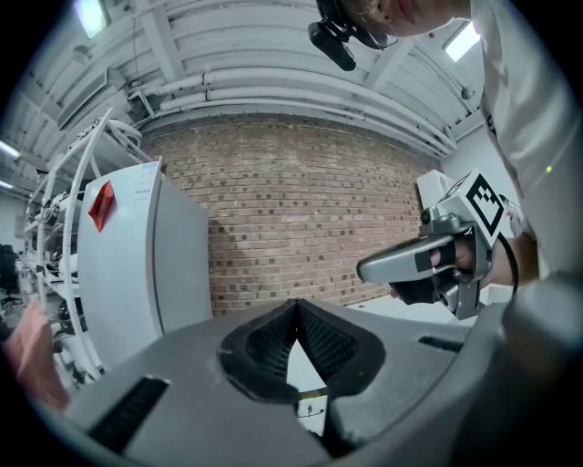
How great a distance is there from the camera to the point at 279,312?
0.084 meters

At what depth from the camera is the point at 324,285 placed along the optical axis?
0.965 m

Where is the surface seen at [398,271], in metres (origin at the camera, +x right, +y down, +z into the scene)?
(0.111, 0.041, 0.119)

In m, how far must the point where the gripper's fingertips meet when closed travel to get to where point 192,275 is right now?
0.716

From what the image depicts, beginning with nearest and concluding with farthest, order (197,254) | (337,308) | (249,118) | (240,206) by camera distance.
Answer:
(337,308), (197,254), (240,206), (249,118)

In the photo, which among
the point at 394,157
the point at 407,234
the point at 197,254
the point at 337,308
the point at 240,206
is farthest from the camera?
the point at 394,157

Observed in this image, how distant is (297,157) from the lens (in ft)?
3.485

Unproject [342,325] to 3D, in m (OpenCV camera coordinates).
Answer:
(0.029, 0.052, 0.066)

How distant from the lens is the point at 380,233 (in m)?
1.105

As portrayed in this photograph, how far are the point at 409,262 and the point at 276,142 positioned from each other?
125.4cm

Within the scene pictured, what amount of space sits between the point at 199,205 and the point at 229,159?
1.699 ft

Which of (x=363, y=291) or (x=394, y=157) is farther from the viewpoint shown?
(x=394, y=157)

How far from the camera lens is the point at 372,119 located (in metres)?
1.115

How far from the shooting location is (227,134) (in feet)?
3.253

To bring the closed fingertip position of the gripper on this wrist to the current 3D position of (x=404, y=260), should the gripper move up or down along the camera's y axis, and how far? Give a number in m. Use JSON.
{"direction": "up", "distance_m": 0.024}

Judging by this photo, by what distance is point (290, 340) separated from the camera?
9.4cm

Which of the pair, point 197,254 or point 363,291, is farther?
point 363,291

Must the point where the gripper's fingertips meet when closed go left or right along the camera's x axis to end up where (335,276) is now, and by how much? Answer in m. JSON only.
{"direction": "right", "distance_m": 0.323}

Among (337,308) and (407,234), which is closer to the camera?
(337,308)

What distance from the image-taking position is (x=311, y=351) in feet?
0.270

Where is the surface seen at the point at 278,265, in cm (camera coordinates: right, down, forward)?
(-9.4, 23.5, 93.1)

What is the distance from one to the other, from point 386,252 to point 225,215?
97.8 cm

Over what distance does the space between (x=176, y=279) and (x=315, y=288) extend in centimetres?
84.7

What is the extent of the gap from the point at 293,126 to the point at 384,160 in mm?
1038

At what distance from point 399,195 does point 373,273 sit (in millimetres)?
1565

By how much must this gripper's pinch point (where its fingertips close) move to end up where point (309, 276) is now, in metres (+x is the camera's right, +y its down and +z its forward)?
(0.117, 0.269, 0.845)

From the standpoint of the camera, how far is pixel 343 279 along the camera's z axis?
3.262 feet
